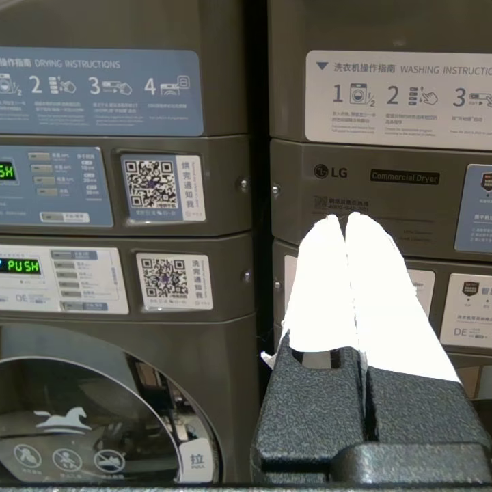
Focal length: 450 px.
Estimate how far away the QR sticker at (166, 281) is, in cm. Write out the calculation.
Physical size ~ 9.7 cm
Edges: (141, 281), (210, 281)
Size in pixels = 210 - 141 = 69 px
Depth = focal length * physical size / size in pixels = 450 * 9.7 / 69 = 63.3 cm
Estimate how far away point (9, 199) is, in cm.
57.1
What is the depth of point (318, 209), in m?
0.54
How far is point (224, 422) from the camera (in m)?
0.73
